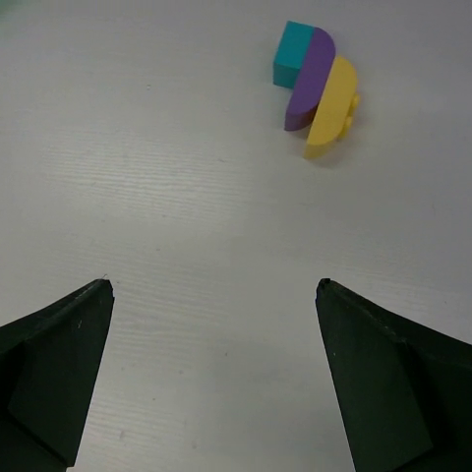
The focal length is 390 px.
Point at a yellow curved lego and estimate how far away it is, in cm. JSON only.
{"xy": [338, 103], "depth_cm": 24.9}
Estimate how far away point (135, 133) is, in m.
0.30
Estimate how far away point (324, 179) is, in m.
0.28
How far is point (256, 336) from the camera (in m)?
0.27
